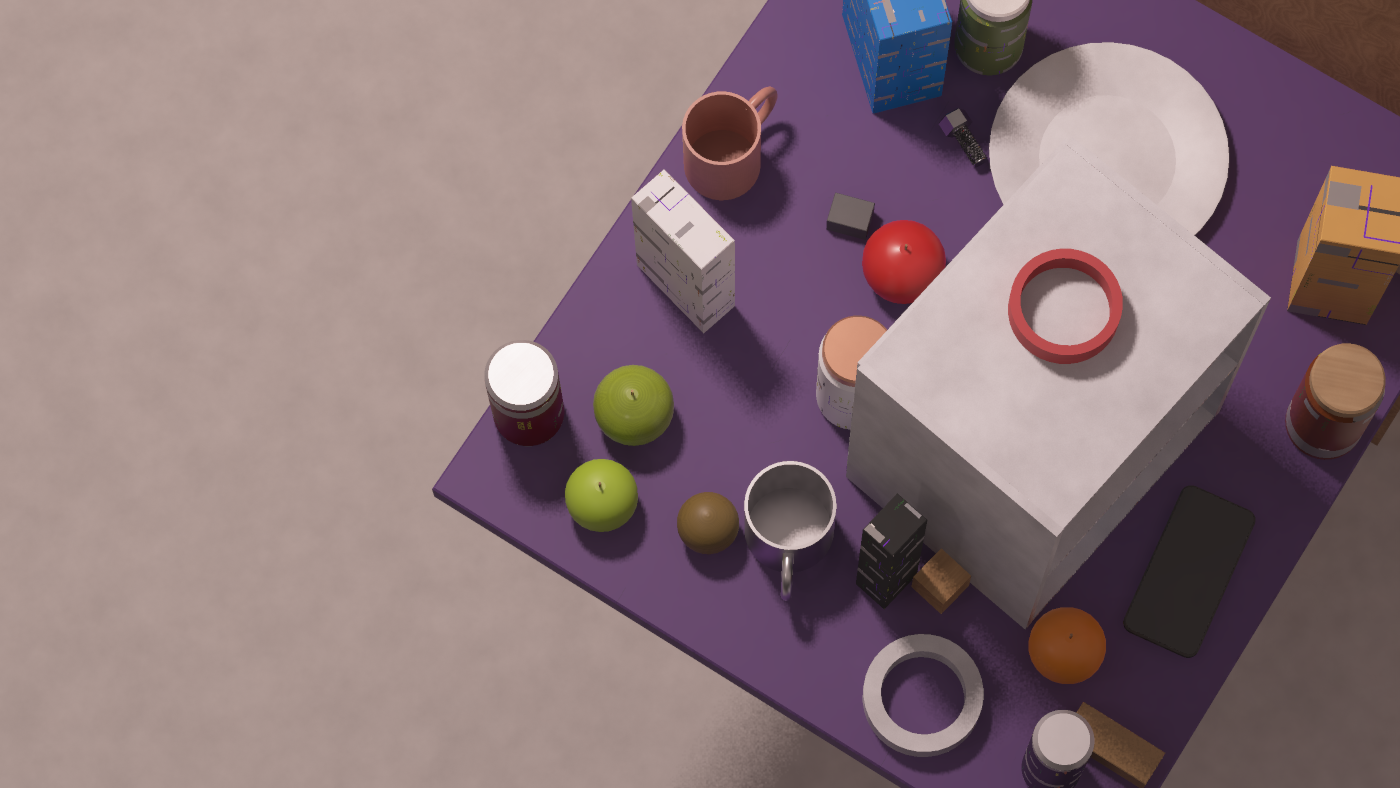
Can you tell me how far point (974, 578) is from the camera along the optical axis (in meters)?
3.123

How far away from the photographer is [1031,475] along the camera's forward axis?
2836 mm

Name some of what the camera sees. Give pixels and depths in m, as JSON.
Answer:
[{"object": "box", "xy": [890, 551], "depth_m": 2.956}, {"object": "bolt", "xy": [963, 135], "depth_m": 3.255}]

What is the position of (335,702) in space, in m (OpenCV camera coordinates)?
(-0.419, 0.355, 3.981)

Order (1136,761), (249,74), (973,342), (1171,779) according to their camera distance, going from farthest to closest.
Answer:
(249,74), (1171,779), (1136,761), (973,342)

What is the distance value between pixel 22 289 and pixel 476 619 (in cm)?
68.4

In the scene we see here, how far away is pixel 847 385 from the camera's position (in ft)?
10.066

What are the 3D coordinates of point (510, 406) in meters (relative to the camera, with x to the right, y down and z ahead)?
(-0.168, 0.011, 3.076)

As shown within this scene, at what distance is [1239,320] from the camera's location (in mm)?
2873

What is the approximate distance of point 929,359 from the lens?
2866mm

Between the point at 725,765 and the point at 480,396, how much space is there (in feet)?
1.733

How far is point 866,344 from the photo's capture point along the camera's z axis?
3.066 metres

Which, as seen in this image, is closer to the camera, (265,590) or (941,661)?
(941,661)

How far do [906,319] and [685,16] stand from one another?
142.3cm

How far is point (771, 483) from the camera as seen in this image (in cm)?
314.3

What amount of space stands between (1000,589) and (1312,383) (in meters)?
0.330

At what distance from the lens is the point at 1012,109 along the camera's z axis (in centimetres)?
326.6

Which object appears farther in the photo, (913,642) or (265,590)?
(265,590)
